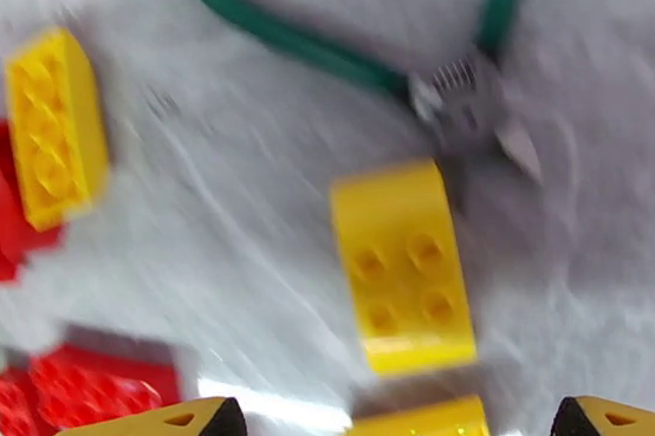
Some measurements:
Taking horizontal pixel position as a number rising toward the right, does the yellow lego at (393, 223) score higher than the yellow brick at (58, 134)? Yes.
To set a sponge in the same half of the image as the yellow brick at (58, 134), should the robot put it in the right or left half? Left.
